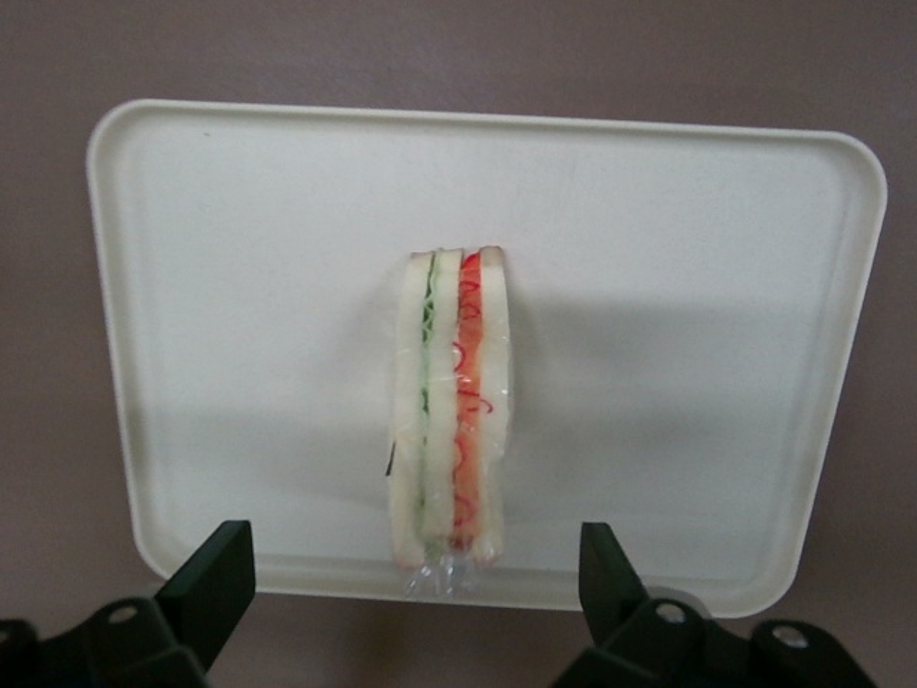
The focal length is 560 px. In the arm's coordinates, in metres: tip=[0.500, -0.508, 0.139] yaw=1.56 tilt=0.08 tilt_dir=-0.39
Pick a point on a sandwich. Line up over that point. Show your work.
Sandwich: at (452, 407)
Going straight down, the gripper lands at: (433, 458)
Error right in the image: about 0.007 m
Error up in the image: about 0.016 m
Image right, in the arm's axes = (cos(yaw), sin(yaw)) = (cos(1.56), sin(1.56)) = (0.011, 1.000)
Image up, in the arm's axes = (-sin(yaw), cos(yaw)) = (-1.000, 0.011)
Move = error right * image right + error up * image up = 0.007 * (0.011, 1.000) + 0.016 * (-1.000, 0.011) = (-0.016, 0.007) m
Goal = tip + move = (0.500, -0.508) + (-0.016, 0.007) = (0.484, -0.501) m
Length of the move = sqrt((-0.016)^2 + 0.007^2) = 0.017 m
Lined up before the move (within 0.02 m)? 0.017 < 0.02, so yes
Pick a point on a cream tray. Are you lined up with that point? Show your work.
Cream tray: at (244, 287)
Going straight down, the gripper lands at: (433, 458)
Error right in the image: about -0.103 m
Error up in the image: about 0.055 m
Image right, in the arm's axes = (cos(yaw), sin(yaw)) = (cos(1.56), sin(1.56)) = (0.011, 1.000)
Image up, in the arm's axes = (-sin(yaw), cos(yaw)) = (-1.000, 0.011)
Move = error right * image right + error up * image up = -0.103 * (0.011, 1.000) + 0.055 * (-1.000, 0.011) = (-0.056, -0.102) m
Goal = tip + move = (0.500, -0.508) + (-0.056, -0.102) = (0.444, -0.610) m
Length of the move = sqrt((-0.056)^2 + (-0.102)^2) = 0.116 m
Lined up (within 0.02 m)? 0.116 >= 0.02, so no
